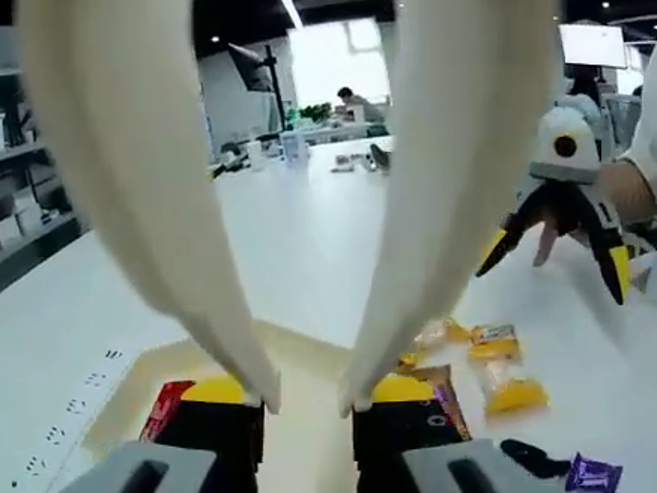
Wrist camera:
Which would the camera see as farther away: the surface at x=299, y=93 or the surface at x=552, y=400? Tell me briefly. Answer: My answer is the surface at x=299, y=93.
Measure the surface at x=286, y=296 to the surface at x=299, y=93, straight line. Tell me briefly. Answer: Somewhere around 4.940 m.
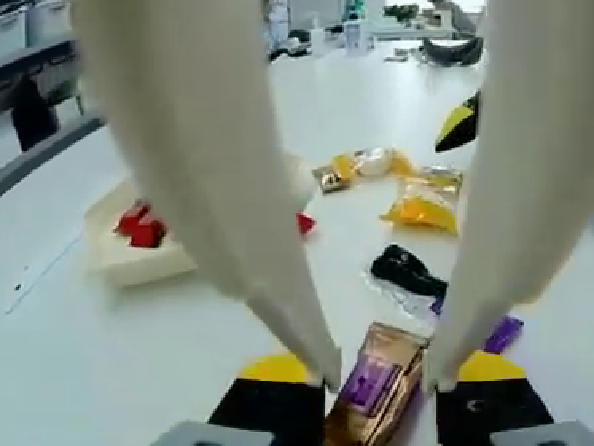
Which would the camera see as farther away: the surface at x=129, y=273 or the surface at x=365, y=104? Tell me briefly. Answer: My answer is the surface at x=365, y=104.
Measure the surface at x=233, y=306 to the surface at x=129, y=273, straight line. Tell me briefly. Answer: Somewhere around 0.080 m.
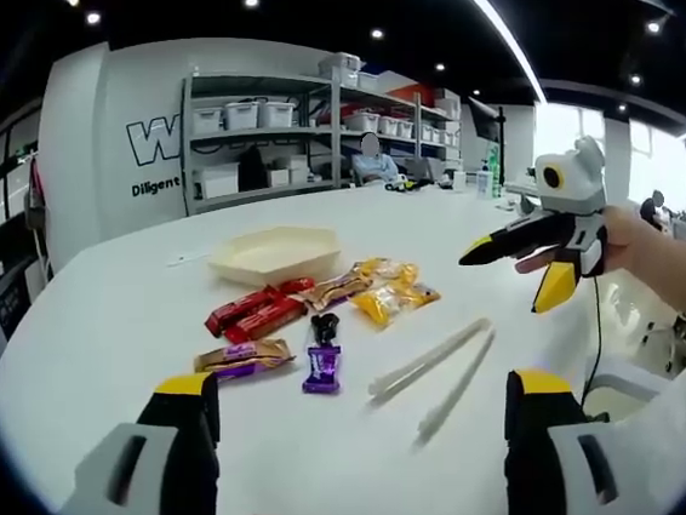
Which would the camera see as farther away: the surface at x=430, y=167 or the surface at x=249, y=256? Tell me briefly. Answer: My answer is the surface at x=430, y=167.
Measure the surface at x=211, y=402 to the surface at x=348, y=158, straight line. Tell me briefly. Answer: Somewhere around 3.075 m.
